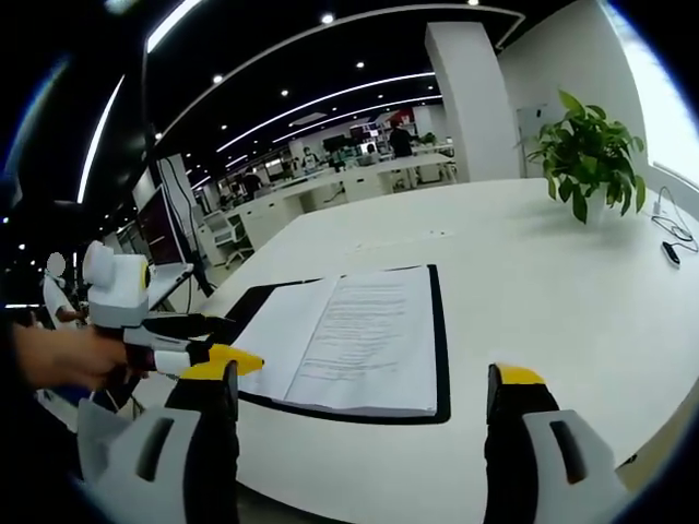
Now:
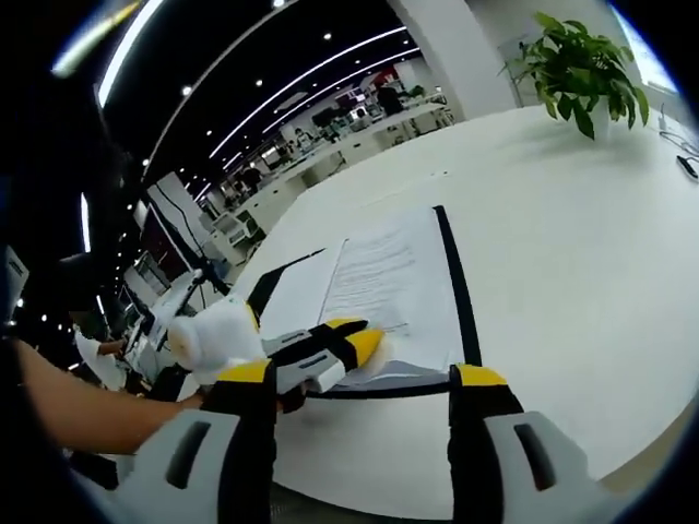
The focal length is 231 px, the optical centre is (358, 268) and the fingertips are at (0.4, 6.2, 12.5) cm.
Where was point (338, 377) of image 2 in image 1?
[317, 399]
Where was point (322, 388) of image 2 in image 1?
[300, 405]
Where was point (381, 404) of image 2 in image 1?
[357, 427]
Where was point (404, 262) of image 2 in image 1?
[393, 311]
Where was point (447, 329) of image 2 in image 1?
[423, 378]
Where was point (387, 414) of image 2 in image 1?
[360, 436]
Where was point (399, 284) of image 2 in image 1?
[386, 329]
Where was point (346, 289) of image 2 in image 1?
[337, 323]
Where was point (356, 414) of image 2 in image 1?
[331, 432]
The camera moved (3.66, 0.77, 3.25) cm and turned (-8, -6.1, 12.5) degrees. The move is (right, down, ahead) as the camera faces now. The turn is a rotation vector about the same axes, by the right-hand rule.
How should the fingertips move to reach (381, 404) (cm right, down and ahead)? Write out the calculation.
Match in image 1: (357, 427)
Lens distortion: too large to triangulate
Depth ≈ 19.3 cm
Right of the camera ≈ 2.2 cm
Down from the camera ≈ 13.0 cm
Offset = (right, down, depth) − fingertips = (2.2, 13.0, 19.3) − (0.4, 6.2, 12.5) = (1.8, 6.8, 6.8) cm
Would the fingertips close on that exact spot? no
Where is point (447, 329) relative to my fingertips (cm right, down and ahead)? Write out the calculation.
Match in image 1: (423, 378)
Lens distortion: too large to triangulate
Depth ≈ 20.6 cm
Right of the camera ≈ 8.5 cm
Down from the camera ≈ 5.9 cm
Offset = (right, down, depth) − fingertips = (8.5, 5.9, 20.6) − (0.4, 6.2, 12.5) = (8.1, -0.3, 8.1) cm
Would the fingertips close on that exact spot? no
